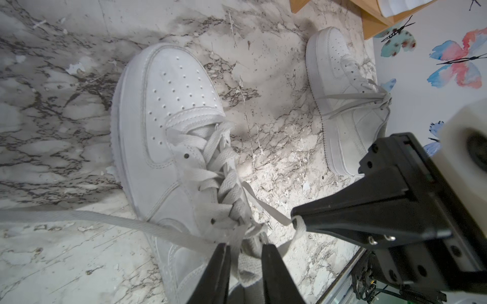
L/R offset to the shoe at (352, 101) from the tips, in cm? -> 19.1 centimeters right
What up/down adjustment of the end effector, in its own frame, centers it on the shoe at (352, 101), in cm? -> 3.0 centimeters up
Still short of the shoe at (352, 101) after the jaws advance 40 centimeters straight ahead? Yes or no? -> no
